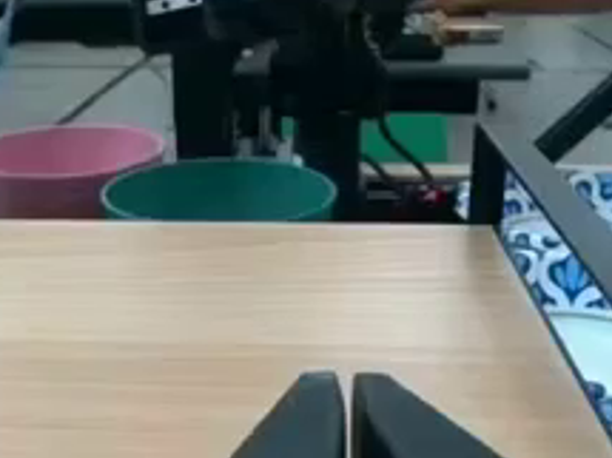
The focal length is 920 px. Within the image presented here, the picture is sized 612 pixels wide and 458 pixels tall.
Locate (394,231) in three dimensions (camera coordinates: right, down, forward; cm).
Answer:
(2.7, 0.1, 28.5)

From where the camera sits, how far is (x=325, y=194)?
586mm

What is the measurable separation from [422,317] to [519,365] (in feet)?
0.10

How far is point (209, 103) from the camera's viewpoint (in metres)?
1.15

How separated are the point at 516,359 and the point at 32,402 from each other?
105 millimetres

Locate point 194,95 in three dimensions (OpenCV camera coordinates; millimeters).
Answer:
(-140, -167, 1155)

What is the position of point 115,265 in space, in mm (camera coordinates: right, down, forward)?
(-54, 11, 259)

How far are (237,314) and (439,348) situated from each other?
51 mm

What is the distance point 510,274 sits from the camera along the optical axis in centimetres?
25.2

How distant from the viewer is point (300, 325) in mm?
223

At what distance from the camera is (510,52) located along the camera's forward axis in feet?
3.84

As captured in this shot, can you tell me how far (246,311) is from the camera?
0.23 metres

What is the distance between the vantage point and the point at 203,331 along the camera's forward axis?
8.63 inches

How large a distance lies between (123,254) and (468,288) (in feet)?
0.32

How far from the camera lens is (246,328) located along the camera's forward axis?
8.71 inches

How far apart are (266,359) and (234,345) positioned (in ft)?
0.03

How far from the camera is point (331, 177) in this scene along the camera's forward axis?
0.75 meters
